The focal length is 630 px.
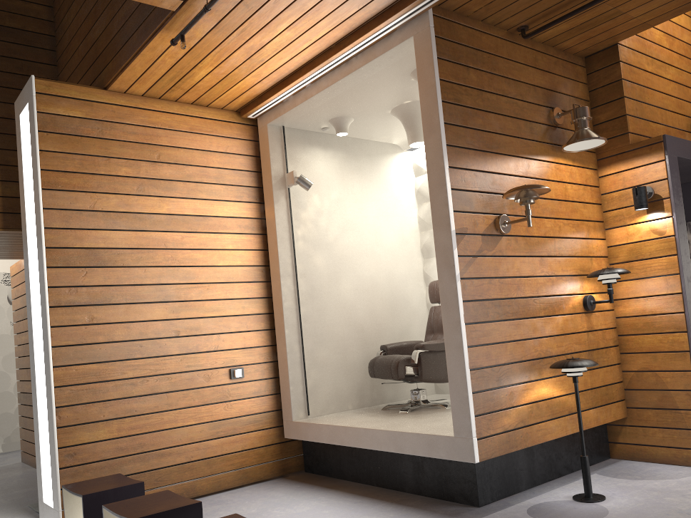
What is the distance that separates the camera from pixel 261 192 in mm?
5385

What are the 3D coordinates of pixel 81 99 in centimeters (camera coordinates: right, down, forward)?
(-189, -114, 457)

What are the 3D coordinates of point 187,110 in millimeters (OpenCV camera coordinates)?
(-1255, -1178, 5068)

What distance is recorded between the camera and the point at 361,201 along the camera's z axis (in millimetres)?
5829

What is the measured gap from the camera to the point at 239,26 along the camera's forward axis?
3.97m

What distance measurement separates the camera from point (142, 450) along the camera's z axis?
442 cm

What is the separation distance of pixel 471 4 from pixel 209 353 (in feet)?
10.0

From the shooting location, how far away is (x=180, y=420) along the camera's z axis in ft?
15.2

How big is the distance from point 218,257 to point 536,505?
2.93 meters

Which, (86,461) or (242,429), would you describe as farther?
(242,429)

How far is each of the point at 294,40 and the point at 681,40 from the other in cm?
347

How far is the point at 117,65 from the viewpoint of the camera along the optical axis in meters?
4.46

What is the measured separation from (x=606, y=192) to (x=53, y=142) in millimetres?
4010

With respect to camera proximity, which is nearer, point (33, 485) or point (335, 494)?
point (335, 494)

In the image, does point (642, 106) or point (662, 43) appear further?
point (662, 43)

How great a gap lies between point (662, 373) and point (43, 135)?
4619mm

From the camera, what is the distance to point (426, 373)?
4.88 metres

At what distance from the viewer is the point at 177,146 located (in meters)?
4.96

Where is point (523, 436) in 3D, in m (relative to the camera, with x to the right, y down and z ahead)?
(1.10, 1.10, 3.87)

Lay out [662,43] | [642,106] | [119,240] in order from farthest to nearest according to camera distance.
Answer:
[662,43], [642,106], [119,240]

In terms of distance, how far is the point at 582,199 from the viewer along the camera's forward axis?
467cm

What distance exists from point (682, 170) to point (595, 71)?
1065 millimetres

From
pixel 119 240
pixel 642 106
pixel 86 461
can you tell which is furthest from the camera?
pixel 642 106
